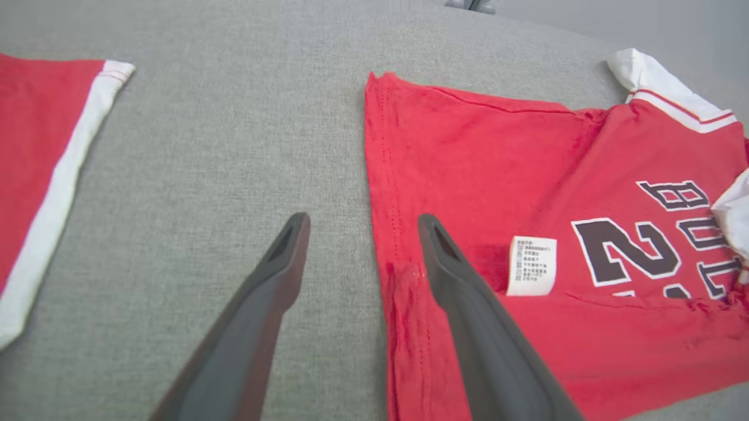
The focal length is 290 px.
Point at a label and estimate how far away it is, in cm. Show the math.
Pixel: (531, 249)
Edges: (530, 295), (535, 237)
Size in pixels = sqrt((535 - 530)^2 + (295 - 237)^2) = 58 px
Actual size: about 3.1 cm
Depth = focal length * actual size / size in pixels = 290 * 3.1 / 58 = 15.5 cm
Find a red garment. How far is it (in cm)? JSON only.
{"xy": [518, 167], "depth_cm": 20.5}
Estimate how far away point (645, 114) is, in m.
0.244
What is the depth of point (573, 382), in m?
0.143
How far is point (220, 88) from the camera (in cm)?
19.6
